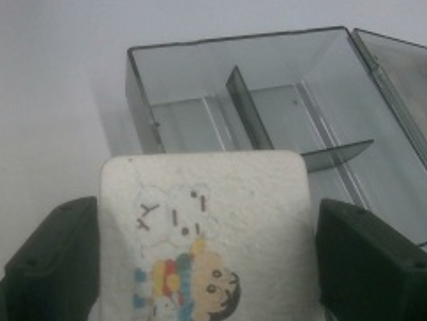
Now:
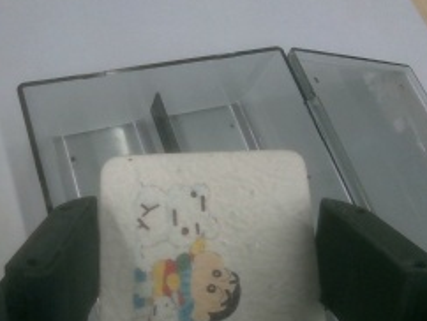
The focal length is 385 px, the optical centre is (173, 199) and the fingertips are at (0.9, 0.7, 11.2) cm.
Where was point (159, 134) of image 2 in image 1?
[237, 109]
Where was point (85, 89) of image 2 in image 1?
[176, 58]
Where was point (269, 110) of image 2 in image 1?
[332, 88]
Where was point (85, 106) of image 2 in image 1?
[176, 76]
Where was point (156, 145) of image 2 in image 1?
[231, 120]
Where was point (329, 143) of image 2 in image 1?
[398, 114]
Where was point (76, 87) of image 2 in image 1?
[170, 55]
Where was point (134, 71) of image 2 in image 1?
[218, 42]
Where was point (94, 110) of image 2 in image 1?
[182, 80]
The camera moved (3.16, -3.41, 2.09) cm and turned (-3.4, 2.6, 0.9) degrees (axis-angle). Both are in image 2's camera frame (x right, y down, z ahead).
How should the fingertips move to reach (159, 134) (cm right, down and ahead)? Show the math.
In image 1: (237, 109)
Lens distortion: small
With the camera's turn undone = (237, 109) rotated by (3.4, -2.6, -0.9) degrees = (218, 84)
Disparity in x = 218 - 159 = 59 px
Pixels from centre = 218 - 173 = 45 px
Depth = (focal length * move right - pixels from centre * move ahead) / disparity = (385 * 3.16 - 45 * 2.09) / 59 = (1216.6 - 94.05) / 59 = 1122.55 / 59 = 19.0 cm
Right of the camera = (x - centre x) * depth / focal length = (159 - 173) * 19.0 / 385 = -0.7 cm
Down from the camera = (y - centre y) * depth / focal length = (134 - 199) * 19.0 / 385 = -3.2 cm
Offset = (right, down, depth) - fingertips = (-0.7, -3.2, 19.0) - (0.9, 0.7, 11.2) = (-1.6, -3.9, 7.8) cm
Between the fingers? no
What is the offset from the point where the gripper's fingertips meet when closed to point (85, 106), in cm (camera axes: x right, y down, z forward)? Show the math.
In image 1: (176, 76)
Lens distortion: small
With the camera's turn undone = (176, 76) rotated by (3.4, -2.6, -0.9) degrees = (156, 50)
Disparity in x = 156 - 85 = 71 px
Pixels from centre = 156 - 173 = -17 px
Depth = (focal length * move right - pixels from centre * move ahead) / disparity = (385 * 3.16 - (-17) * 2.09) / 71 = (1216.6 - (-35.53)) / 71 = 1252.13 / 71 = 17.6 cm
Right of the camera = (x - centre x) * depth / focal length = (85 - 173) * 17.6 / 385 = -4.0 cm
Down from the camera = (y - centre y) * depth / focal length = (106 - 199) * 17.6 / 385 = -4.3 cm
Offset = (right, down, depth) - fingertips = (-4.0, -4.3, 17.6) - (0.9, 0.7, 11.2) = (-4.9, -5.0, 6.4) cm
Between the fingers? no
